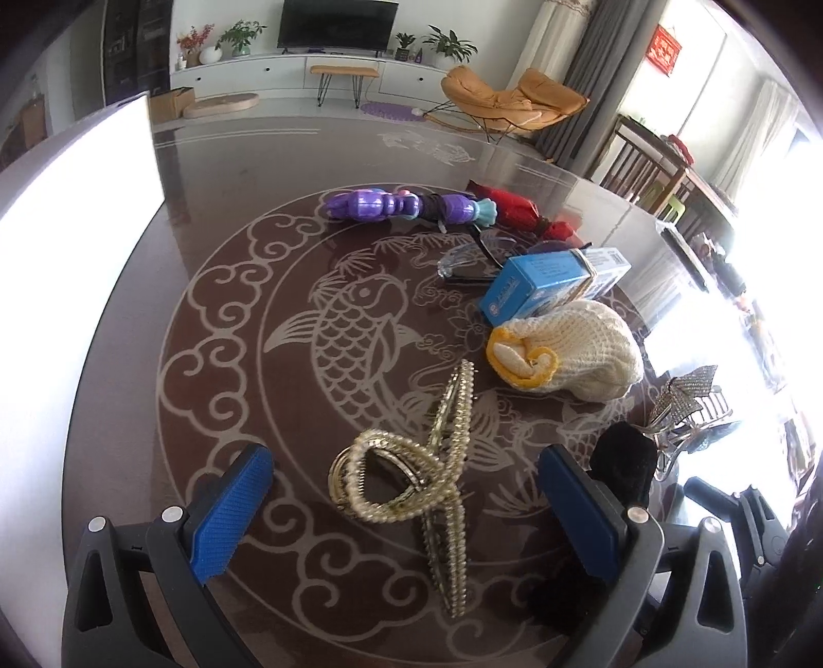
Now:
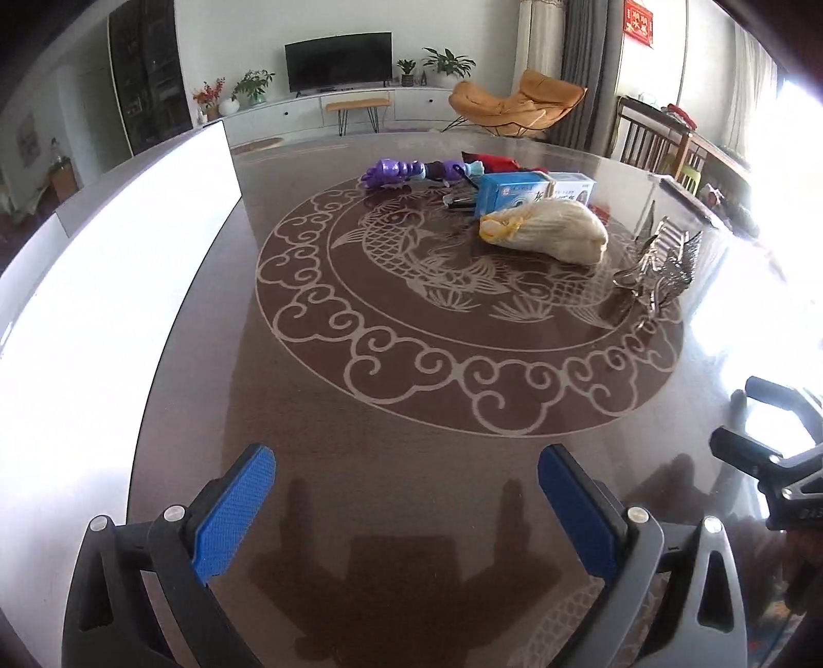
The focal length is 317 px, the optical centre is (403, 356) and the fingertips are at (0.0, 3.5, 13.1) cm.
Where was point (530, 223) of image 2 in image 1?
[566, 368]
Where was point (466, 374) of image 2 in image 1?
[443, 603]
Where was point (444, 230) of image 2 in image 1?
[435, 331]
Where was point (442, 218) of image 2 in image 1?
[433, 301]
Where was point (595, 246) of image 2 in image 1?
[624, 388]
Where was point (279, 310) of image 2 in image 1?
[193, 473]
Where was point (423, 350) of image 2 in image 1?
[393, 574]
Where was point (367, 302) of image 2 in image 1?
[319, 489]
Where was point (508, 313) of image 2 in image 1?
[508, 505]
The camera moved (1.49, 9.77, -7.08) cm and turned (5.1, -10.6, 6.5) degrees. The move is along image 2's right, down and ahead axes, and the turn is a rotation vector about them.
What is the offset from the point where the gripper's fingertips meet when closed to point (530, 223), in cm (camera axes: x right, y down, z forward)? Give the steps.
In image 1: (566, 368)
Lens distortion: too large to triangulate
Estimated depth ≈ 19.0 cm
Right of the camera ≈ 8.6 cm
Down from the camera ≈ -9.1 cm
From the fingertips = (right, down, depth) − fingertips = (8.6, -9.1, 19.0) − (0.0, 3.5, 13.1) = (8.6, -12.6, 5.9) cm
If I closed now, would that point be between the fingertips? no
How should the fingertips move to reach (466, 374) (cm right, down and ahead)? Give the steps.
In image 1: (443, 603)
Lens distortion: too large to triangulate
Estimated depth ≈ 15.6 cm
Right of the camera = (x − centre x) × depth ÷ focal length = (466 − 403) × 15.6 ÷ 317 = 3.1 cm
Down from the camera = (y − centre y) × depth ÷ focal length = (374 − 356) × 15.6 ÷ 317 = 0.9 cm
From the fingertips = (right, down, depth) − fingertips = (3.1, 0.9, 15.6) − (0.0, 3.5, 13.1) = (3.1, -2.6, 2.5) cm
If I closed now, would that point be between the fingertips? no
